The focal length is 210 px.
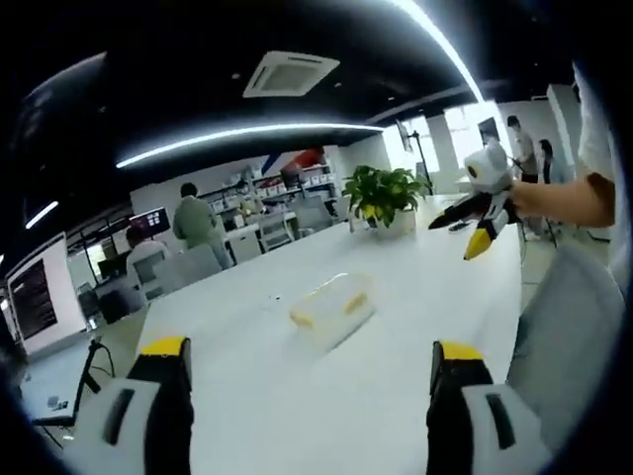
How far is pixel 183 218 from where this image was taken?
221.0cm

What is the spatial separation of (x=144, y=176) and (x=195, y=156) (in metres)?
1.58

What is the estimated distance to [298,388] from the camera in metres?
0.28

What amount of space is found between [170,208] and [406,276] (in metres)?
5.90

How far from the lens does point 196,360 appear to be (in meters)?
0.38

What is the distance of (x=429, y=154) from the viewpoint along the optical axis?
494.0 cm

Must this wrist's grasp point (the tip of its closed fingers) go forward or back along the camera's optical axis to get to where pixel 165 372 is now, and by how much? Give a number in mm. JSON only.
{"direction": "back", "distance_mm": 64}

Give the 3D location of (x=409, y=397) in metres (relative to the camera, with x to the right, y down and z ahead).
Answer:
(0.131, 0.204, 0.203)

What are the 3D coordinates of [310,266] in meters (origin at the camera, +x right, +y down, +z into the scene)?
(-0.010, 0.082, 0.818)

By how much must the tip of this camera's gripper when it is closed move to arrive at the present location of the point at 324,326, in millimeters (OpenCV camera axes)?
(24, 90, 223)

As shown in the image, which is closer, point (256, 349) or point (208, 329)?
point (256, 349)

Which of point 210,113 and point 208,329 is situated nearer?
point 208,329

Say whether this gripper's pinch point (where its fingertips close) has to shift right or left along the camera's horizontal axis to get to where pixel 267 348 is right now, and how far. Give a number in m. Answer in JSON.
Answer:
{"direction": "left", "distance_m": 0.092}

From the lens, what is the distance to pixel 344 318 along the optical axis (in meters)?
0.37

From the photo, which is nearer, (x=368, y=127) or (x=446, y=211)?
(x=446, y=211)

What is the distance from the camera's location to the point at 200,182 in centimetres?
521.4

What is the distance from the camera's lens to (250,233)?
10.546 ft

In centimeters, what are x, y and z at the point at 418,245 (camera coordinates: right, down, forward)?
(39.9, 0.0, 71.1)

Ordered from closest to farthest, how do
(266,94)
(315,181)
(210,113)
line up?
1. (266,94)
2. (210,113)
3. (315,181)

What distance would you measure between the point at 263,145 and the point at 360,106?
3031mm

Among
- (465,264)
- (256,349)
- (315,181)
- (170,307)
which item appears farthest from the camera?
(315,181)

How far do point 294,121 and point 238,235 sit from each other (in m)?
3.13

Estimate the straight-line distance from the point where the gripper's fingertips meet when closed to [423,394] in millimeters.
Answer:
227

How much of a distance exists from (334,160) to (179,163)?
493.9cm

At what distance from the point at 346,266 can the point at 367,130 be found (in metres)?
6.66

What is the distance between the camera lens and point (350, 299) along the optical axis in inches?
14.67

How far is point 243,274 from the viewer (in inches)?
37.28
